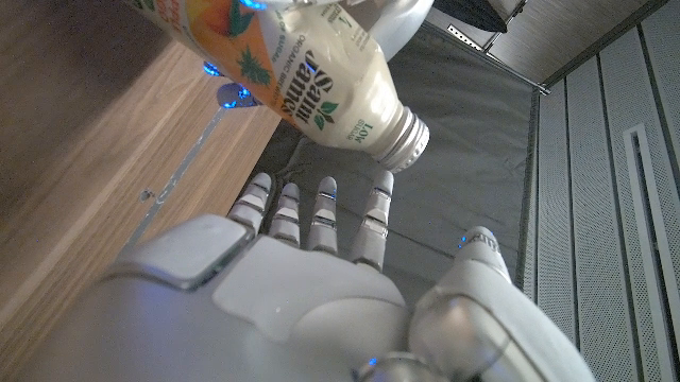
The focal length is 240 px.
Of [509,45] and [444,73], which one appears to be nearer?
[444,73]

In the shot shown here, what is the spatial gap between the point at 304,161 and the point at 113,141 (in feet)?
1.485

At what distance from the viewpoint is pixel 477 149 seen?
2.667 feet

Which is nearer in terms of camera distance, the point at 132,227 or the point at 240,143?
the point at 132,227

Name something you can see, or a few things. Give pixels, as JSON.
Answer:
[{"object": "metal cap", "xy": [404, 138]}]

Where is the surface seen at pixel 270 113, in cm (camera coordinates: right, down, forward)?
(-16.9, -18.3, 54.1)

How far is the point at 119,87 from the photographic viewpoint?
18.0 cm

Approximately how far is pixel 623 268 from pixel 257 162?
168.4 cm

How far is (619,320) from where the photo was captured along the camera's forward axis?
1.076 metres

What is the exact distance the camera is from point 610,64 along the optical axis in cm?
152.8

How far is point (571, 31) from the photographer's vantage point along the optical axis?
1599 mm

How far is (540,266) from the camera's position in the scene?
1384 millimetres

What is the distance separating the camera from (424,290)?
2.084 feet

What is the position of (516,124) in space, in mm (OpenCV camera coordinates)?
(656, -263, 896)

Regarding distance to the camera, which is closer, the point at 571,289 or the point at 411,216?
the point at 411,216

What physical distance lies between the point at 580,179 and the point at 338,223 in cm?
165.9

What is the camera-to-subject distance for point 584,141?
148.9 cm

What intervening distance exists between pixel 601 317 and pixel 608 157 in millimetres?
826
